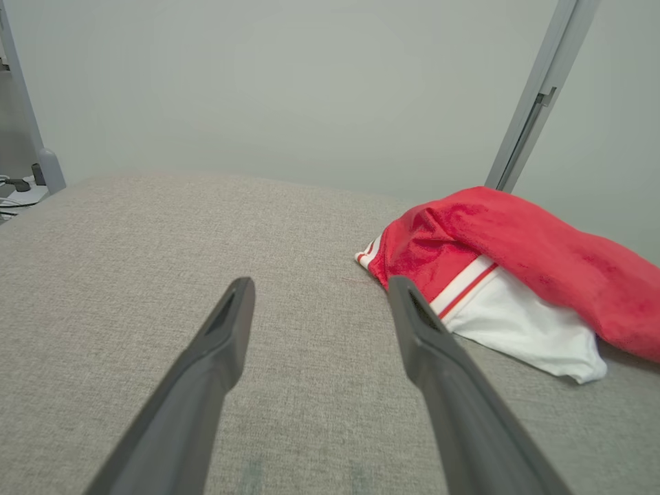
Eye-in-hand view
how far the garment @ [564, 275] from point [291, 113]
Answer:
They're about 22.0 in apart.
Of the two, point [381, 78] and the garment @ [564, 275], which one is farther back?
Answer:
I'd go with point [381, 78].
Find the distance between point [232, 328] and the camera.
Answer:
It's about 3.2 in away.
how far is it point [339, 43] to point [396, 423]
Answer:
Around 23.7 in.
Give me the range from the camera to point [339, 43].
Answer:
About 22.9 in.
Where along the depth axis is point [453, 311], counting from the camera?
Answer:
I'd estimate 8.7 in.
